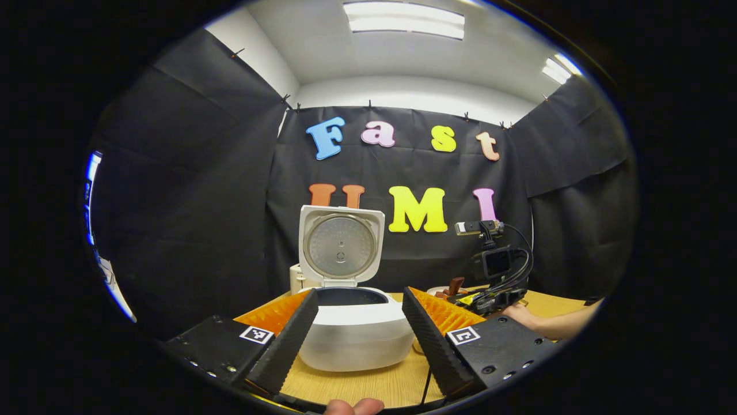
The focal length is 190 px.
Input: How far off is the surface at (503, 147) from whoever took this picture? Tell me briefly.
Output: Depth: 917 millimeters.
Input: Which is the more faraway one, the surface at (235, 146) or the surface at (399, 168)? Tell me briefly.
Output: Farther: the surface at (399, 168)
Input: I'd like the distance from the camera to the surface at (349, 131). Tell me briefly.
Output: Roughly 1053 millimeters.
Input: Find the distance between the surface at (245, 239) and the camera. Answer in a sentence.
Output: It's roughly 754 millimeters from the lens.
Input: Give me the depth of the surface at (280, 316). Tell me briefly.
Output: About 90 millimeters from the camera.
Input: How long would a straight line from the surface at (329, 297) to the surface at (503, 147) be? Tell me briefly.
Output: Just about 1351 millimeters.
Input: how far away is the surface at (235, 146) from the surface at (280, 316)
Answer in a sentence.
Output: The distance is about 940 millimeters.
